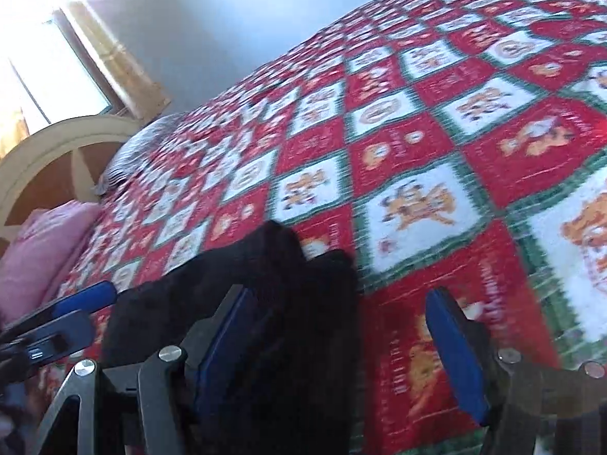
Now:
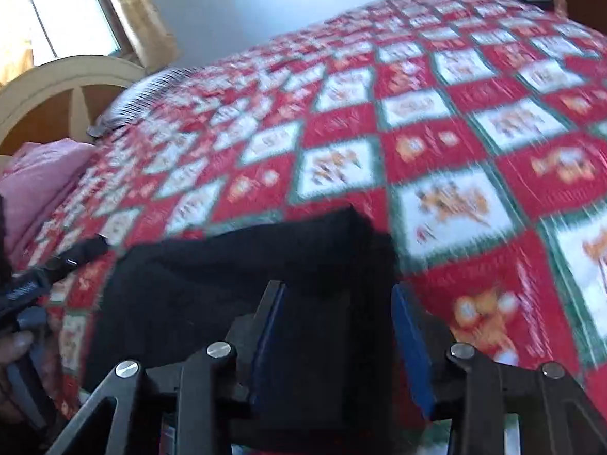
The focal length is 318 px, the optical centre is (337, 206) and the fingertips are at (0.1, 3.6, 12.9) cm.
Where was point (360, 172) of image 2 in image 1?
[327, 190]
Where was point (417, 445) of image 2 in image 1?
out of view
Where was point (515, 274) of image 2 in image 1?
[483, 276]
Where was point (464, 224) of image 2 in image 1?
[428, 227]
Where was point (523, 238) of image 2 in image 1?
[491, 231]
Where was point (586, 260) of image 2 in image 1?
[566, 245]
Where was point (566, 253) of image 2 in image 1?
[542, 241]
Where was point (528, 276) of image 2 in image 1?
[497, 276]
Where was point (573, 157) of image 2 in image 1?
[544, 127]
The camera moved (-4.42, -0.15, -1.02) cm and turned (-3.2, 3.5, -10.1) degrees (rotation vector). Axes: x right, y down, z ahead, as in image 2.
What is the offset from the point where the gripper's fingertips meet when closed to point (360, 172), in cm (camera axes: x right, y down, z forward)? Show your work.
Match in image 1: (327, 190)
Lens distortion: small
With the camera's turn undone = (327, 190) rotated by (3.2, -3.5, 10.1) degrees = (312, 169)
Disparity in x = 312 - 360 = -48 px
Pixels from centre = 312 - 337 = -25 px
Depth = (focal length * move right - pixels from centre * move ahead) / disparity = (318 * (-4.42) - (-25) * (-1.02)) / (-48) = (-1405.56 - 25.5) / (-48) = -1431.06 / (-48) = 29.8 cm
Right of the camera = (x - centre x) * depth / focal length = (360 - 337) * 29.8 / 318 = 2.2 cm
Down from the camera = (y - centre y) * depth / focal length = (172 - 206) * 29.8 / 318 = -3.2 cm
From the fingertips = (right, down, depth) - fingertips = (2.2, -3.2, 29.8) - (0.1, 3.6, 12.9) = (2.1, -6.8, 16.9) cm
Is that point where the fingertips would close? no
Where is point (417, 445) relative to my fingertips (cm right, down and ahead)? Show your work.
Match in image 1: out of view, so can't triangulate
Depth: about 11.3 cm
Right of the camera: about 3.7 cm
Down from the camera: about 11.1 cm
From the fingertips = (right, down, depth) - fingertips = (3.7, 11.1, 11.3) - (0.1, 3.6, 12.9) = (3.6, 7.5, -1.6) cm
Is that point where the fingertips would close? no
